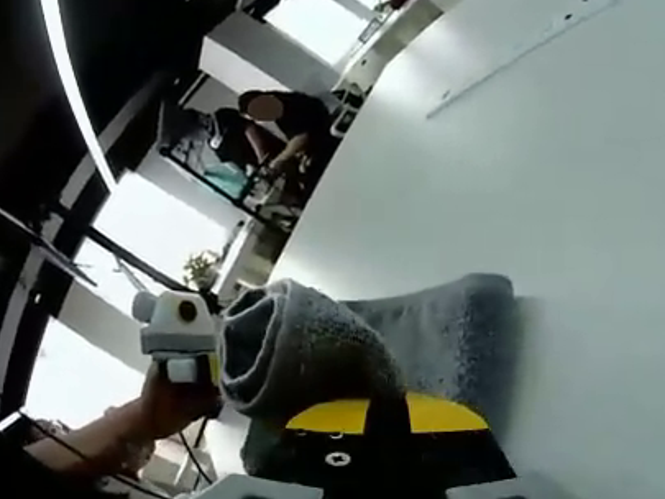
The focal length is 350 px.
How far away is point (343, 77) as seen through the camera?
125.80 inches

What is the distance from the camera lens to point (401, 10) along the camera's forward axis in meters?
2.681

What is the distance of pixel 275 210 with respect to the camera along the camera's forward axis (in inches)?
90.67

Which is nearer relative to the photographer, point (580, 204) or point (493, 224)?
point (580, 204)

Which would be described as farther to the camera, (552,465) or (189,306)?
(189,306)

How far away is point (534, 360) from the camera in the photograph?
0.436 ft

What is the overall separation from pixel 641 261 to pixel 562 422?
76 mm

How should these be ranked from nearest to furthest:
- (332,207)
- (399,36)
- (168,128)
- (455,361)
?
(455,361), (332,207), (168,128), (399,36)

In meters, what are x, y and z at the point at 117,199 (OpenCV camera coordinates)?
(-2.892, -0.628, 3.953)

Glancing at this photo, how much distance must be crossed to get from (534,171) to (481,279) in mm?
90

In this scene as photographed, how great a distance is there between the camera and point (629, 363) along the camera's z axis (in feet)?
0.295

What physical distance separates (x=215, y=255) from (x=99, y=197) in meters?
2.092

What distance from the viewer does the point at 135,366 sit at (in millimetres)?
3512

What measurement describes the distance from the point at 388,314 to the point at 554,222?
0.126 m

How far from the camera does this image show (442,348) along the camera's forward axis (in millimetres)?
170

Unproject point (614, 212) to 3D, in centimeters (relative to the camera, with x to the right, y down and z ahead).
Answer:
(13.5, -1.7, 12.6)

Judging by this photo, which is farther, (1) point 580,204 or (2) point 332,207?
(2) point 332,207

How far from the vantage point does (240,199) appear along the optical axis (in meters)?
1.952

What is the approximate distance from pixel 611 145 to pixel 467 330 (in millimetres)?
134

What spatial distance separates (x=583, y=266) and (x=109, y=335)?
448.7cm

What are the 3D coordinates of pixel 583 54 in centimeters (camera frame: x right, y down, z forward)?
(19.6, -15.8, 19.1)

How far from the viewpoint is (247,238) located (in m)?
2.259

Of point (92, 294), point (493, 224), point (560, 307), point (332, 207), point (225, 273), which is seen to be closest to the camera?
point (560, 307)
